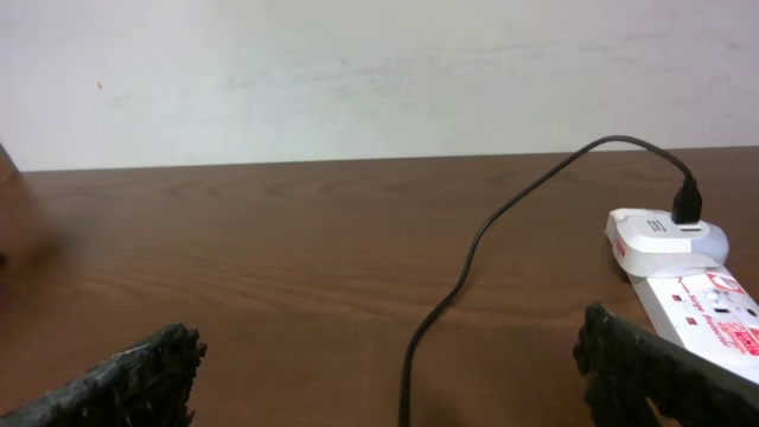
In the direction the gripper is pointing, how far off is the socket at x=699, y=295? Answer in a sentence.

That'd be 0.156 meters.

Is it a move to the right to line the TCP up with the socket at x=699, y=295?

yes

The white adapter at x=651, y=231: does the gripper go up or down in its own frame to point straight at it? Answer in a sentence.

You'd move down.

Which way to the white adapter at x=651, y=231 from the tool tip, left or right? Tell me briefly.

Easy: right.

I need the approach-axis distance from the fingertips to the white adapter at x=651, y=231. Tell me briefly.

Estimated 0.190 meters.

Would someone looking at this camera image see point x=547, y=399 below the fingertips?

Yes.

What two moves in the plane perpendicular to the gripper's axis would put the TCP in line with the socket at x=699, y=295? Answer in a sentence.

Move the gripper 0.233 meters right and 0.099 meters down.

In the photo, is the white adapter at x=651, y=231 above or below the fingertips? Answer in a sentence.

The white adapter at x=651, y=231 appears above the fingertips in the photo.

